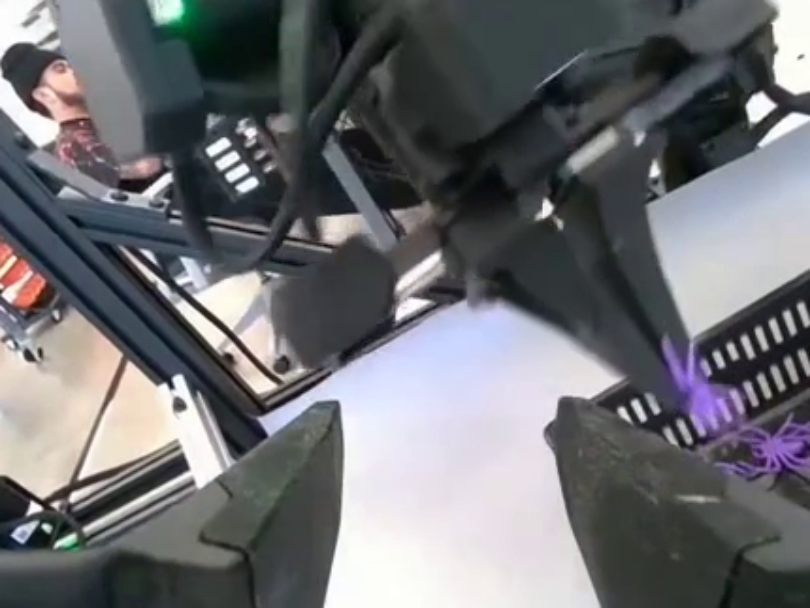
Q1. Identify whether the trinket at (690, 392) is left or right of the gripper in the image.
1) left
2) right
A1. 2) right

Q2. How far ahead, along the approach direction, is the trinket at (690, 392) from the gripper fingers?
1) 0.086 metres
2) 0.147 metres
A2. 1) 0.086 metres

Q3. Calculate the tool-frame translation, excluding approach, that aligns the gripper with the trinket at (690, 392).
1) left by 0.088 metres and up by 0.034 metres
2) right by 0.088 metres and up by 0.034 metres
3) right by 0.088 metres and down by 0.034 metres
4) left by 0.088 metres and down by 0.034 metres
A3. 3) right by 0.088 metres and down by 0.034 metres

